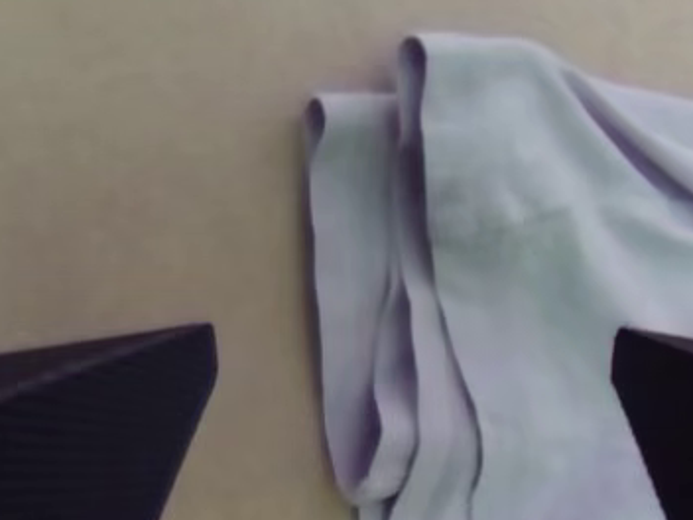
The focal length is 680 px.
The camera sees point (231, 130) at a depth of 0.172 metres.
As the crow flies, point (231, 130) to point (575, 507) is 0.160 metres.
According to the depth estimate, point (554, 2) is 0.224 metres from the camera.
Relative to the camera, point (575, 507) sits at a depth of 0.206 metres.
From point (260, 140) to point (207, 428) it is 0.075 metres.
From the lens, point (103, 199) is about 0.158 metres away.
